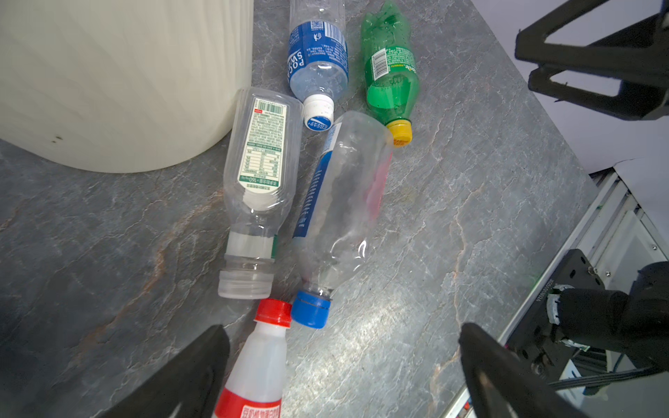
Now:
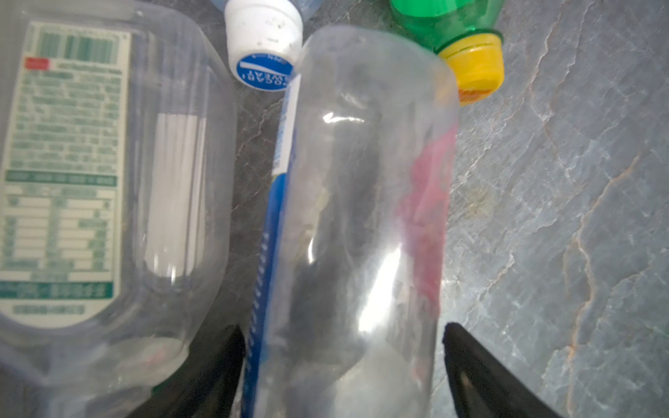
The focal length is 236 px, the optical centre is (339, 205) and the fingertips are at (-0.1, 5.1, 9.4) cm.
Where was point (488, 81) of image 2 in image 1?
[405, 137]
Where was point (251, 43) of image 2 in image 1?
[318, 112]
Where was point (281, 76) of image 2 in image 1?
[324, 125]
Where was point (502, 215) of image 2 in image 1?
[419, 202]
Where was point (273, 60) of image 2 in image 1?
[324, 119]
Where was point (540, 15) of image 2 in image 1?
[435, 114]
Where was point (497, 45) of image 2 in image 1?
[409, 124]
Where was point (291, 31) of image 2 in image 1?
[331, 109]
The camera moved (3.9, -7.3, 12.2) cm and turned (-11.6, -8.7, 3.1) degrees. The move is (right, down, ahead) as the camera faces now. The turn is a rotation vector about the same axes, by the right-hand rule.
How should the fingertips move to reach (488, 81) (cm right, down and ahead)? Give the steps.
Same point in image 1: (405, 137)
Lens distortion: small
Without the rotation = (405, 137) rotated by (11.6, 8.7, -3.1) degrees = (448, 70)
Shift in x = 448 - 488 = -40 px
Pixels from centre = 448 - 339 = 109 px
Depth = (focal length * move right - pixels from centre * move ahead) / shift = (236 * 3.9 - 109 * 12.2) / (-40) = (920.4 - 1329.8) / (-40) = -409.4 / (-40) = 10.2 cm
Right of the camera ~ 6.5 cm
Down from the camera ~ -5.0 cm
From the fingertips = (right, down, depth) - fingertips = (6.5, -5.0, 10.2) - (-0.1, 5.1, 9.4) = (6.6, -10.1, 0.8) cm
Would the fingertips close on that exact spot? no
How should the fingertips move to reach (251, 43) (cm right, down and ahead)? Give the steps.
Same point in image 1: (318, 112)
Lens distortion: small
Without the rotation = (318, 112) rotated by (11.6, 8.7, -3.1) degrees = (347, 52)
Shift in x = 347 - 251 = 96 px
Pixels from centre = 347 - 339 = 8 px
Depth = (focal length * move right - pixels from centre * move ahead) / shift = (236 * 3.9 - 8 * 12.2) / 96 = (920.4 - 97.6) / 96 = 822.8 / 96 = 8.6 cm
Right of the camera ~ -3.2 cm
Down from the camera ~ -5.5 cm
From the fingertips = (right, down, depth) - fingertips = (-3.2, -5.5, 8.6) - (-0.1, 5.1, 9.4) = (-3.1, -10.6, -0.8) cm
Would the fingertips close on that exact spot? no
